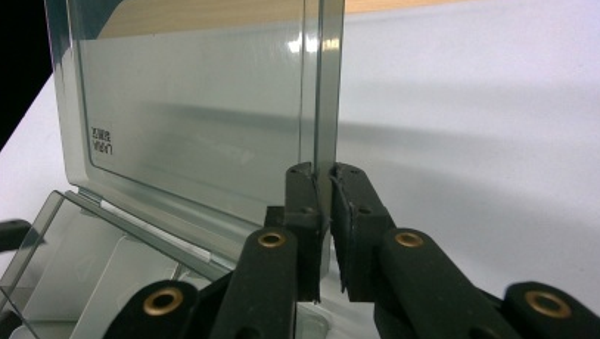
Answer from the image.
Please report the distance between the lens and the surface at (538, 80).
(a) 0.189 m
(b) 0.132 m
b

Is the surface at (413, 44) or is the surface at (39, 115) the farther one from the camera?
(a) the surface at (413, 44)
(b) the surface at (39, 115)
b

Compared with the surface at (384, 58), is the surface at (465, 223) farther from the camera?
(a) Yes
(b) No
b

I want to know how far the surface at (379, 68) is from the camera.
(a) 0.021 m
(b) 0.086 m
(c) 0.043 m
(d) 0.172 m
d

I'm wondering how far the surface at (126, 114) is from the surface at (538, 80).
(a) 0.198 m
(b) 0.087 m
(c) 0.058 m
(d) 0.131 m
a

